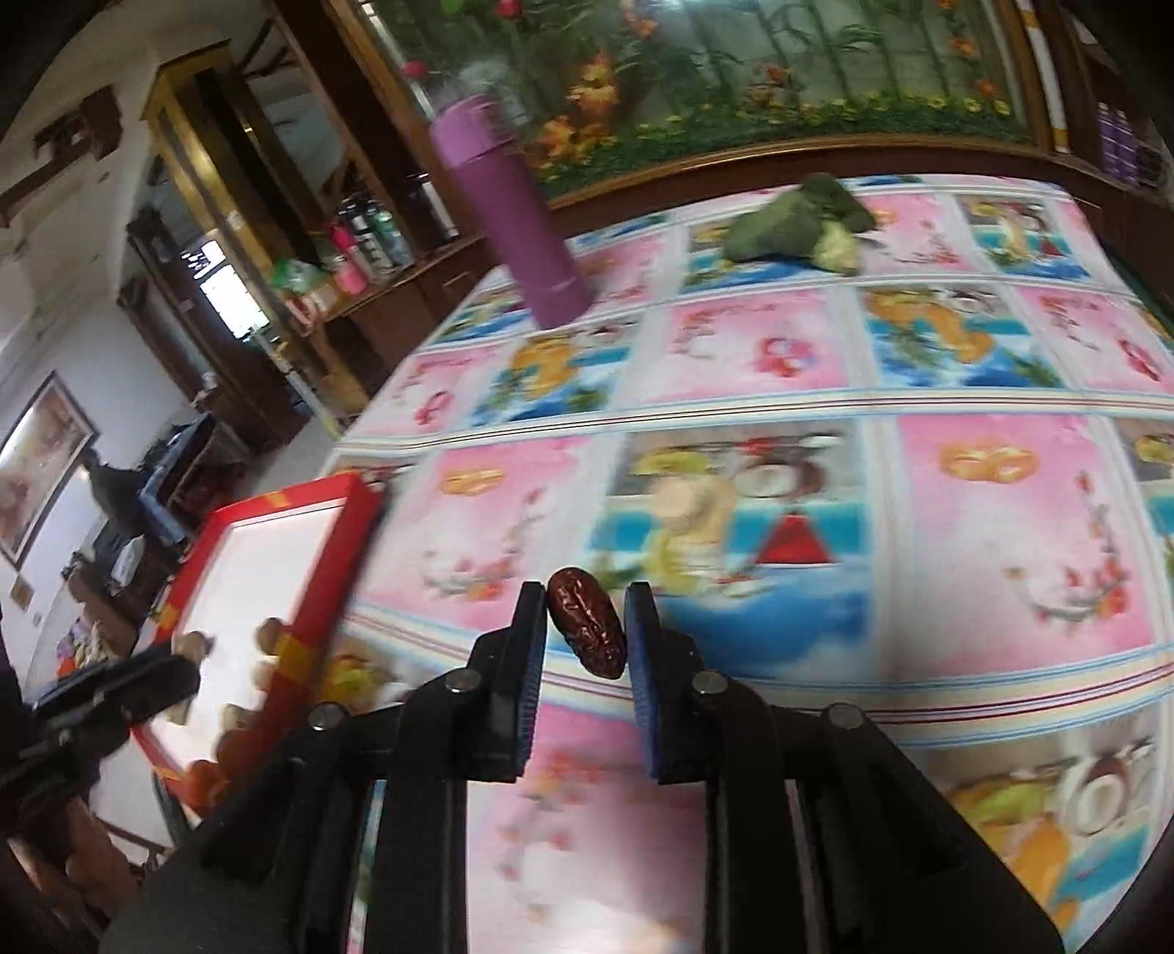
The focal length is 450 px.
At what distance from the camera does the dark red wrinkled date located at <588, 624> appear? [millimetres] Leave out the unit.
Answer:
118
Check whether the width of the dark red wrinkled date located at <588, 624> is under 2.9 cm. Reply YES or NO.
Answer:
YES.
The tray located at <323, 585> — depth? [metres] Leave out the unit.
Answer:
0.239
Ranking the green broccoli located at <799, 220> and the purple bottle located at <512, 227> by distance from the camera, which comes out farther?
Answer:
purple bottle
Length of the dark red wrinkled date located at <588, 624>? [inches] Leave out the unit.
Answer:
1.4
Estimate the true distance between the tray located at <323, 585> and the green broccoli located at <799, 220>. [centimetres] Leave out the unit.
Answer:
42.4
